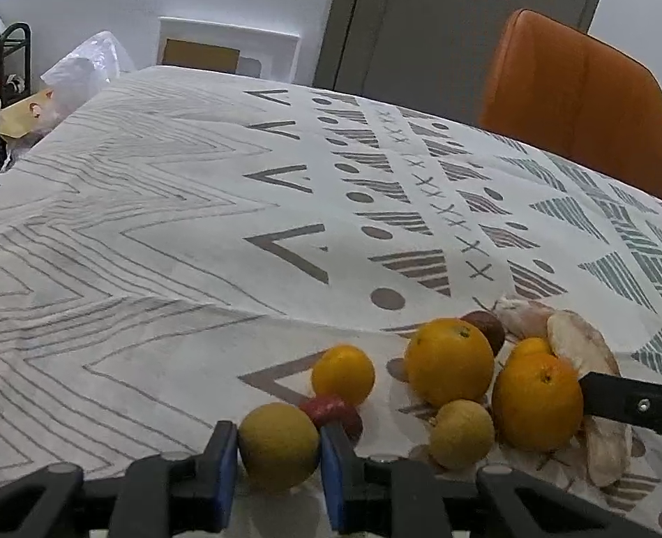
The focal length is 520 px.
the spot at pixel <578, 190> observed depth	477 millimeters.
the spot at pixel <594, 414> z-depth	192 millimeters.
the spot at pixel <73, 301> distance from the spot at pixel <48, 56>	1729 millimeters.
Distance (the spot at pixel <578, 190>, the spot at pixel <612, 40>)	1377 millimeters.
